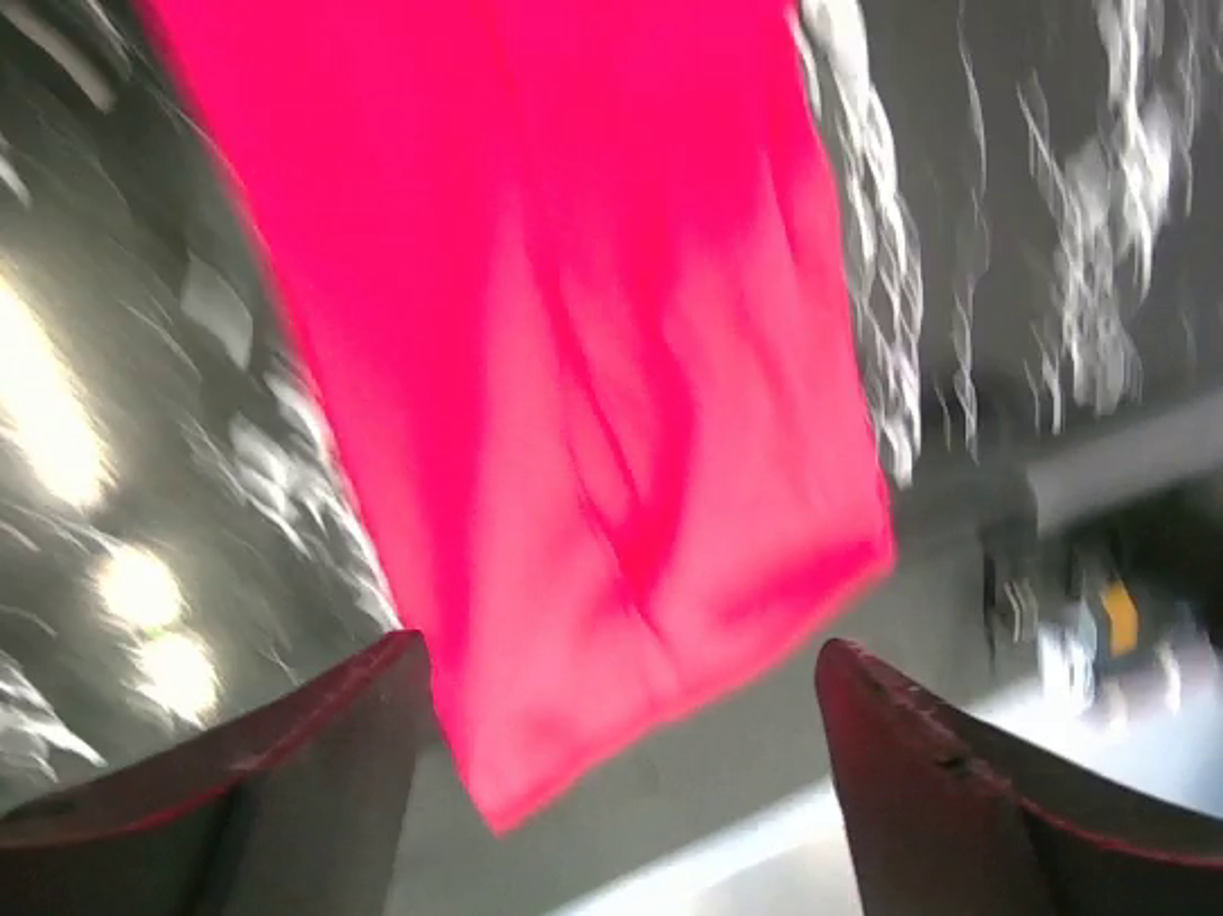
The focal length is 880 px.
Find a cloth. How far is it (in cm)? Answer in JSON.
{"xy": [544, 219], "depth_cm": 28.4}
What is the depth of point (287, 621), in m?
0.304
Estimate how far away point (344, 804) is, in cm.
10.9
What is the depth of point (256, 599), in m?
0.297
